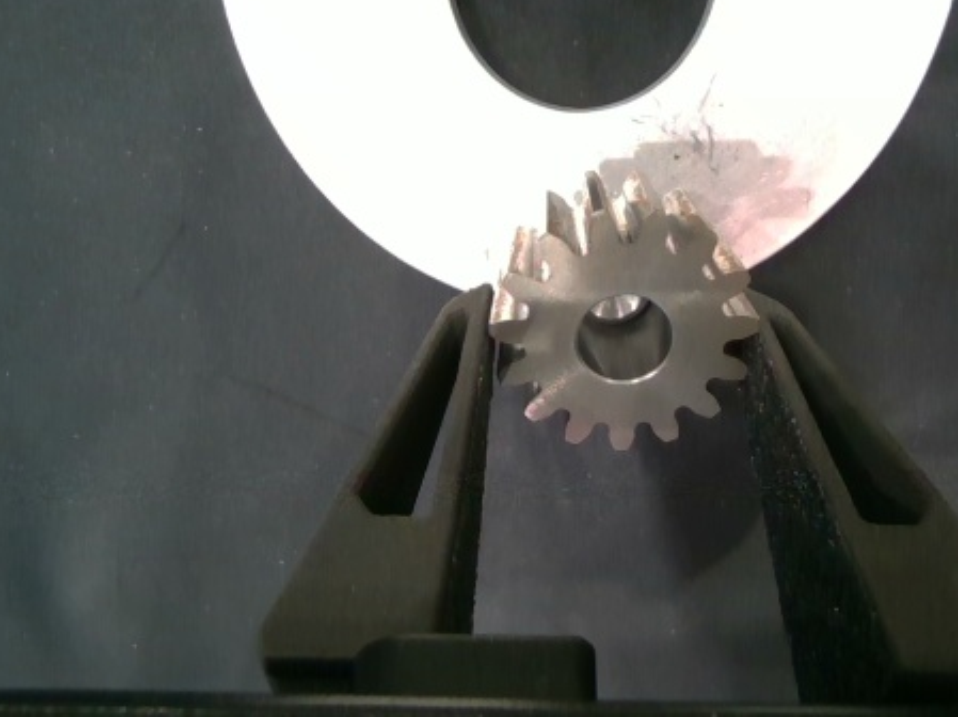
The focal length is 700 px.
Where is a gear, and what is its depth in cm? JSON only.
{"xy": [619, 336], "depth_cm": 12.1}
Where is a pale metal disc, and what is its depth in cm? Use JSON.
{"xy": [434, 154], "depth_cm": 14.4}
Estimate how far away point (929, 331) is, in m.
0.164
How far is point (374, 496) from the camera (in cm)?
8.1
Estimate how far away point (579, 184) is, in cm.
14.5
